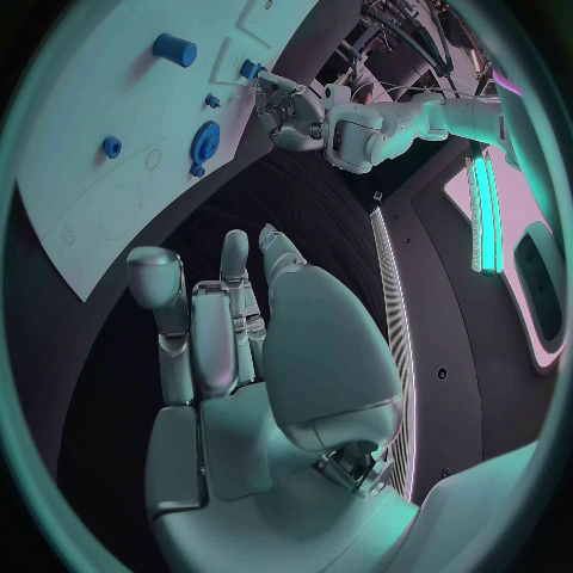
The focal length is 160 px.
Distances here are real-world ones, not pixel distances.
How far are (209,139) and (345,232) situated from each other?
1753mm

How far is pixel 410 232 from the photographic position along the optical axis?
196.0 cm

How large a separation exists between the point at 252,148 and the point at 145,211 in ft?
1.37

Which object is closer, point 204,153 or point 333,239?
point 204,153

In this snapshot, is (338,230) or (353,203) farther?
(353,203)

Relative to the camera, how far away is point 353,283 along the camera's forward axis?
1.45m

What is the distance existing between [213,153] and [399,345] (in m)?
2.17

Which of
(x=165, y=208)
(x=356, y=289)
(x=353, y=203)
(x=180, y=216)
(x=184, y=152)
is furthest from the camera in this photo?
(x=353, y=203)

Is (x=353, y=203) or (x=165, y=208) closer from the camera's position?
(x=165, y=208)

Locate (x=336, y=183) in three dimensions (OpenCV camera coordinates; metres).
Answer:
(0.791, -1.210, 2.100)

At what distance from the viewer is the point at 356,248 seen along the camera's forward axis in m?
1.76

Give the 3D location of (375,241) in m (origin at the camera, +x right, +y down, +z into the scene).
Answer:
(1.670, -0.635, 2.552)

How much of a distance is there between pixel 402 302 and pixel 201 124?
7.706ft

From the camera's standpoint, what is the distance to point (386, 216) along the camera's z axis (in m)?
2.51

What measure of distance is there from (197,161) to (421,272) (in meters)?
2.42

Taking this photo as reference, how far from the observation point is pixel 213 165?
0.28 meters

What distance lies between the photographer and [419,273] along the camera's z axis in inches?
65.07

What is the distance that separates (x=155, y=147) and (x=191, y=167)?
96mm

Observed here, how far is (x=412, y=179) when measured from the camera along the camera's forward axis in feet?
7.12

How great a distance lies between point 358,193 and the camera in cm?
266.5

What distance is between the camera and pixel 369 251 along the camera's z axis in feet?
6.93

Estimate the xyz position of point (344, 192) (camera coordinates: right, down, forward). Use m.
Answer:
(0.956, -1.148, 2.204)

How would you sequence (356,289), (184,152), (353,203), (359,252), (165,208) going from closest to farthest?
(184,152) < (165,208) < (356,289) < (359,252) < (353,203)
